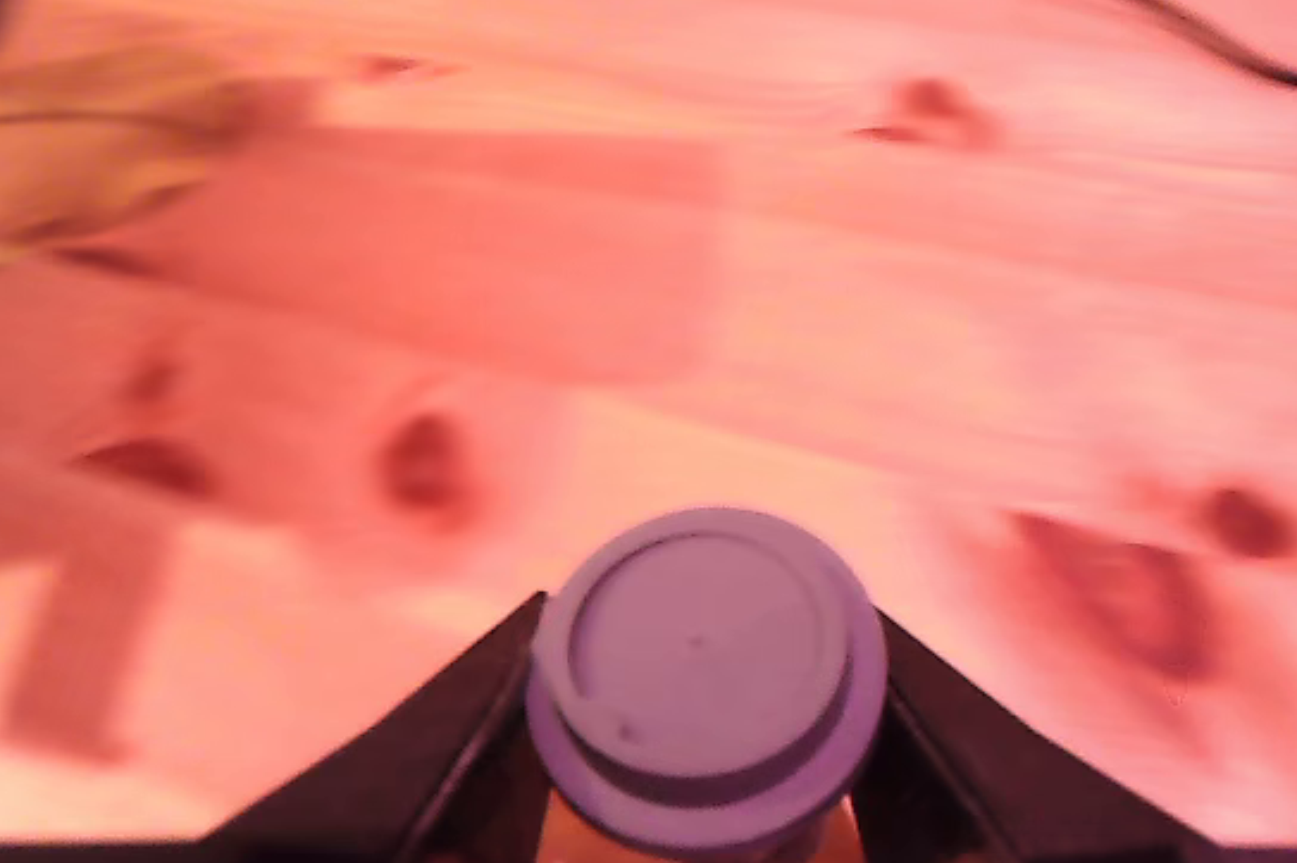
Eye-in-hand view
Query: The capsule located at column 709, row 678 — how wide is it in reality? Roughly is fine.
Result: 0.03 meters
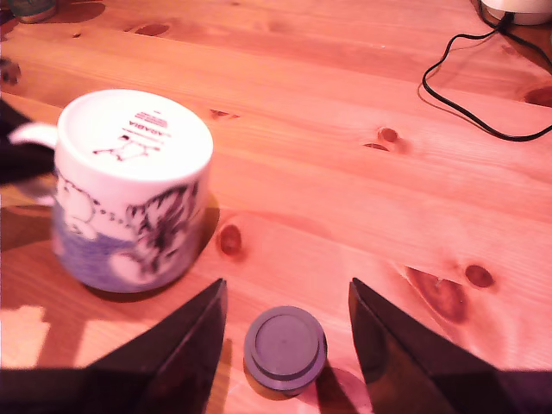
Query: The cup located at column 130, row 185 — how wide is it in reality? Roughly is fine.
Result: 0.09 meters
